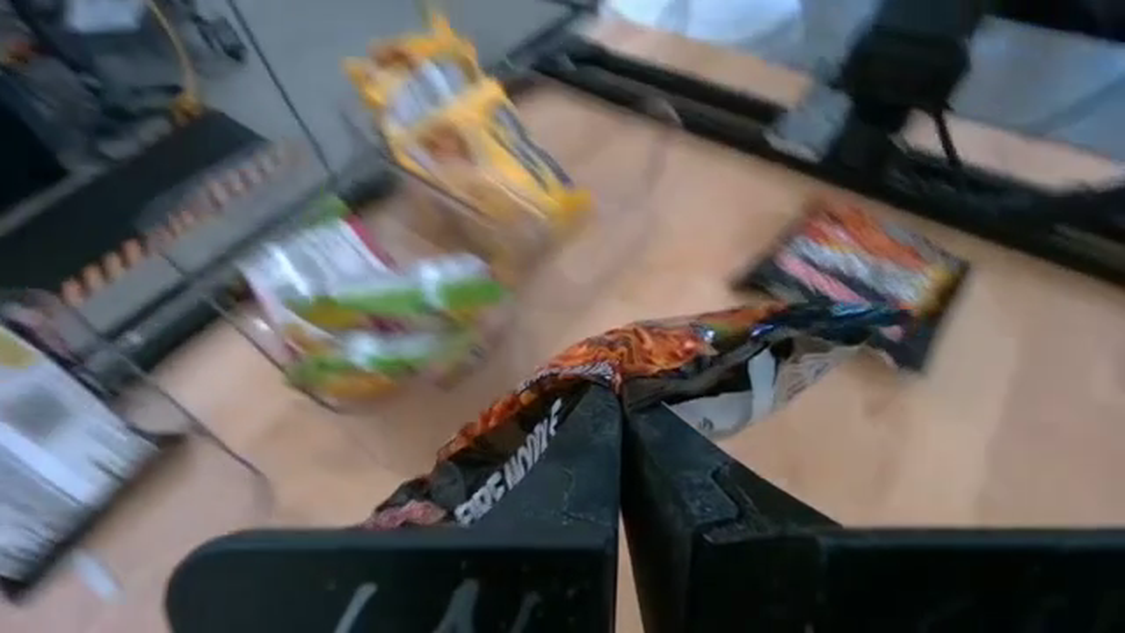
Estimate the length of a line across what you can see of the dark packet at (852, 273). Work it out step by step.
True size ≈ 13.6 cm
Edges: (782, 239), (944, 319)
Size in pixels = √((944 - 782)² + (319 - 239)²) = 181 px
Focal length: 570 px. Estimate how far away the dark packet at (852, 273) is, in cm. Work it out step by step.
Distance from the camera = focal length · true size / size in pixels = 570 · 13.6 / 181 = 42.8 cm
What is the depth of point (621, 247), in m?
0.507
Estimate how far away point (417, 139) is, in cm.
46.3
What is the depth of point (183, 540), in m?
0.359
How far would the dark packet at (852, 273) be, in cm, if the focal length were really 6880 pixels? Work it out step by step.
Distance from the camera = focal length · true size / size in pixels = 6880 · 13.6 / 181 = 517.0 cm
